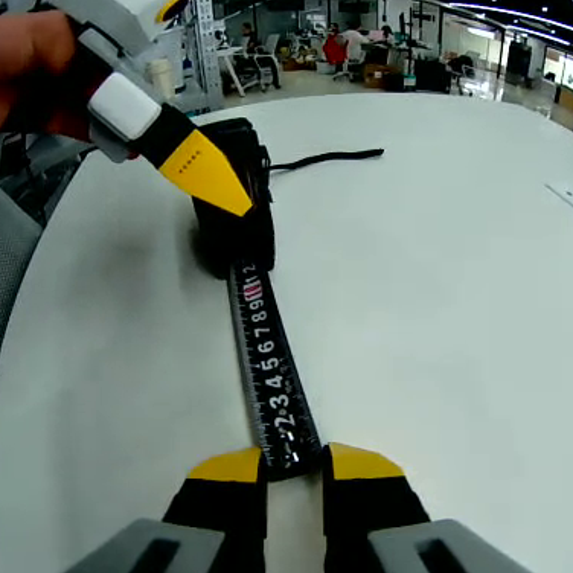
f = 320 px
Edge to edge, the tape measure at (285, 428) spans 2.3 cm.
